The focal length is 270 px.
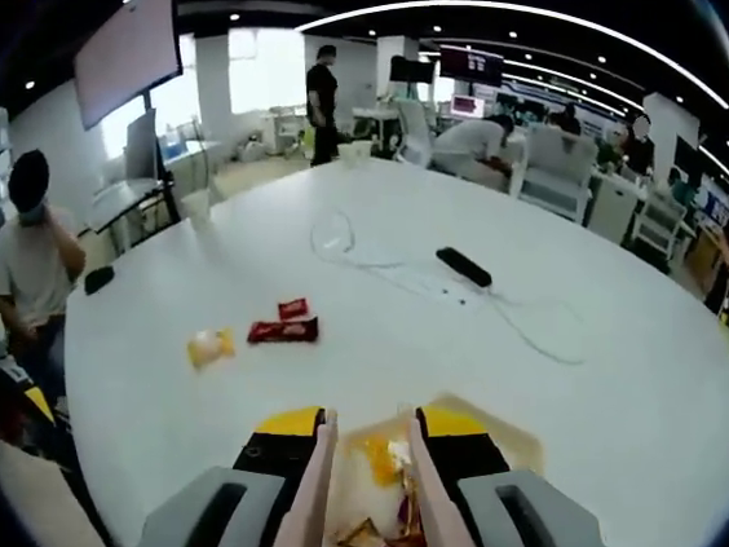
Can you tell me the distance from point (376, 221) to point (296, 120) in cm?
417.7

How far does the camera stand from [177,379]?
0.912 ft

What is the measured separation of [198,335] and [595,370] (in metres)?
0.567

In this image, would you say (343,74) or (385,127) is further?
(343,74)

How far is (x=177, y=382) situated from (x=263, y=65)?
5469 mm

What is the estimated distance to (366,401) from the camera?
0.903 ft

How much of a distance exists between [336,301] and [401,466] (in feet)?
0.818

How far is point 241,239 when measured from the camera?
1.804 feet

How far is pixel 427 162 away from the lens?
168.3cm

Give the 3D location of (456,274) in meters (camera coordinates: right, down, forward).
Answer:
(0.158, 0.002, 0.452)

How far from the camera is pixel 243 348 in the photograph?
0.327 m

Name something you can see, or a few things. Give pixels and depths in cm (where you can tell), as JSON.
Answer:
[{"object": "red packet", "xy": [283, 330], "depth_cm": 33.8}, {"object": "beige container", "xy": [512, 449], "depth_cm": 20.2}, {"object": "yellow packet", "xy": [210, 345], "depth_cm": 30.8}, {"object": "white cable", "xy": [370, 267]}]

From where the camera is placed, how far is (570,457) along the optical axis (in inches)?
7.45

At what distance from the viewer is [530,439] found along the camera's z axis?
19.6 centimetres

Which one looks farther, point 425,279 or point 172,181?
point 172,181

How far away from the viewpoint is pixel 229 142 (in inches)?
158.44

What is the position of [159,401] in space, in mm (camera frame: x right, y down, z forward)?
(-262, 159, 247)

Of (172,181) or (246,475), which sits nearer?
(246,475)
